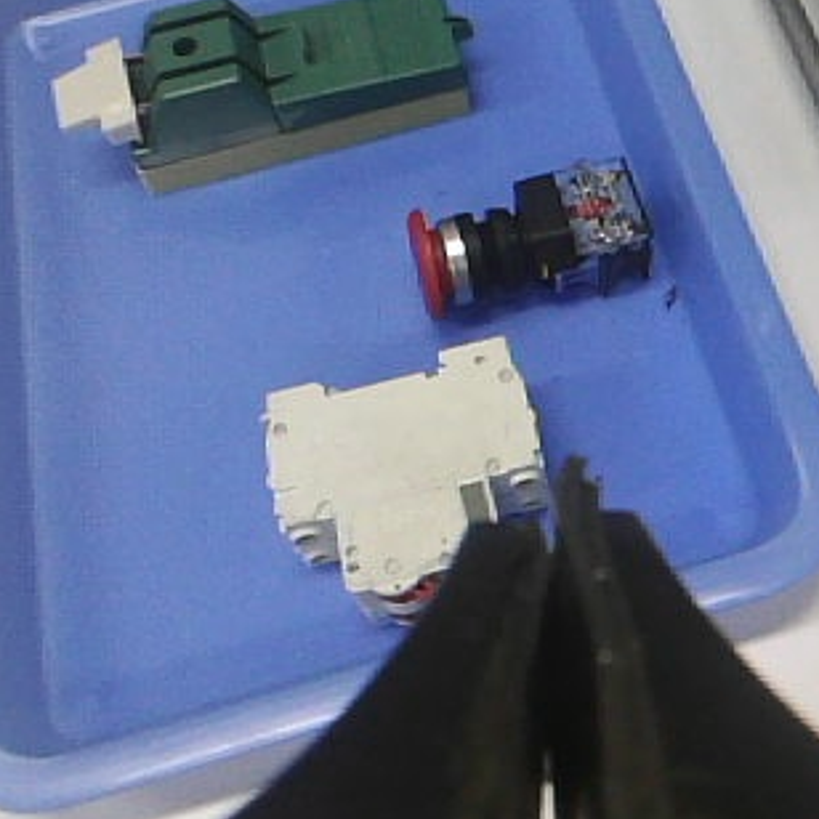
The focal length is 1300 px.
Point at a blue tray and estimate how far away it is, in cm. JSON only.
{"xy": [43, 658], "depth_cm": 38.5}
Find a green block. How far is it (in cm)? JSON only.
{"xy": [296, 81], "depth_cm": 44.8}
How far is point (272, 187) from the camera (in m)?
0.469
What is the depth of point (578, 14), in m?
0.499
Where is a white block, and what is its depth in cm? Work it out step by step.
Location: (405, 482)
Endpoints: (276, 519), (542, 453)
Span in pixels = √((542 - 276)² + (519 - 453)²) = 274 px
True span ≈ 7.7 cm
Depth = focal length × true span / span in pixels = 1300 × 7.7 / 274 = 36.5 cm
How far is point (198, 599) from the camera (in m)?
0.393
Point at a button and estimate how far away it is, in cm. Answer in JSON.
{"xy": [525, 235], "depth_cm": 41.0}
